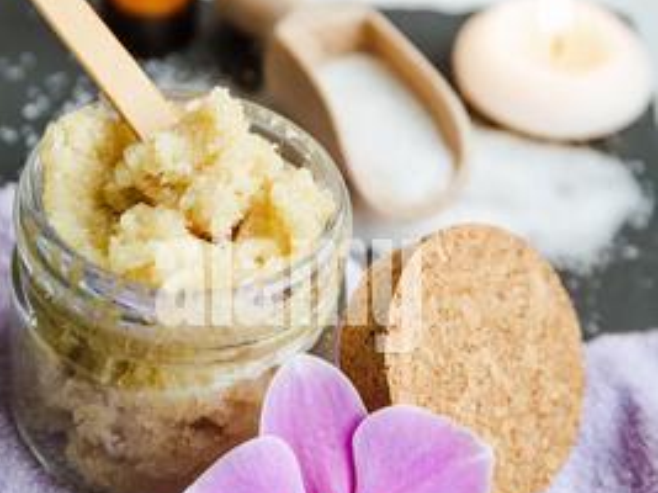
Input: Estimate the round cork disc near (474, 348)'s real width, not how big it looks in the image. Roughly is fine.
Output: Around 5 centimeters across.
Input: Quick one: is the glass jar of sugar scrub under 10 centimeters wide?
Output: Yes
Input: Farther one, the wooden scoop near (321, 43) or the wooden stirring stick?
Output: The wooden scoop is the farther one.
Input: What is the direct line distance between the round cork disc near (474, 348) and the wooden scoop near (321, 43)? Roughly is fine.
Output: It comes to 15 centimeters.
